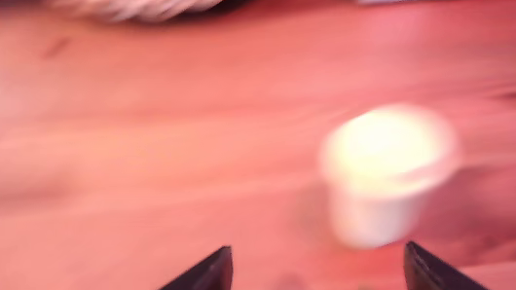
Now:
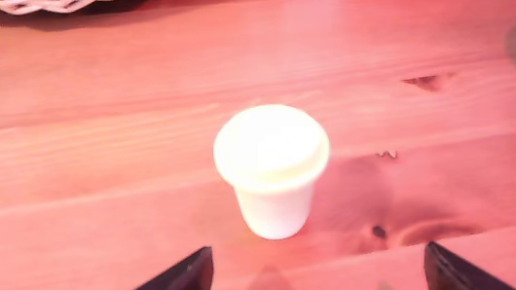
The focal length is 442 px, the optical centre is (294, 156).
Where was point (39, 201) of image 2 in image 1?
[144, 194]
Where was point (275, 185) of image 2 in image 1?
[388, 190]
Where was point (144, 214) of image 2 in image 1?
[242, 212]
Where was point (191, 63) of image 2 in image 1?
[279, 71]
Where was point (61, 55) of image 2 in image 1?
[157, 60]
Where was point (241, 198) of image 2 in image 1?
[348, 201]
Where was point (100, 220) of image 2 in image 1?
[201, 215]
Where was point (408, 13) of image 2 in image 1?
[493, 29]
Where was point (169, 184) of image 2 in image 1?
[264, 185]
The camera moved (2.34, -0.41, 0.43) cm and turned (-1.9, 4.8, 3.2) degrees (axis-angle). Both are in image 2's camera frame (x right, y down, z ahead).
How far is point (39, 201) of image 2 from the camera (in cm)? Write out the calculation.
Same point in image 1: (144, 194)
Lens distortion: small
Without the rotation = (144, 194) rotated by (1.9, -4.8, -3.2) degrees = (104, 190)
Shift in x = 104 − 39 = 65 px
Pixels from centre = 104 − 294 = -190 px
Depth = (focal length × move right − pixels from centre × move ahead) / shift = (442 × 2.34 − (-190) × 0.43) / 65 = (1034.28 − (-81.7)) / 65 = 1115.98 / 65 = 17.2 cm
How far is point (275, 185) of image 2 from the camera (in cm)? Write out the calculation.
Same point in image 1: (388, 190)
Lens distortion: small
Without the rotation = (388, 190) rotated by (1.9, -4.8, -3.2) degrees = (351, 171)
Shift in x = 351 − 275 = 76 px
Pixels from centre = 351 − 294 = 57 px
Depth = (focal length × move right − pixels from centre × move ahead) / shift = (442 × 2.34 − 57 × 0.43) / 76 = (1034.28 − 24.51) / 76 = 1009.77 / 76 = 13.3 cm
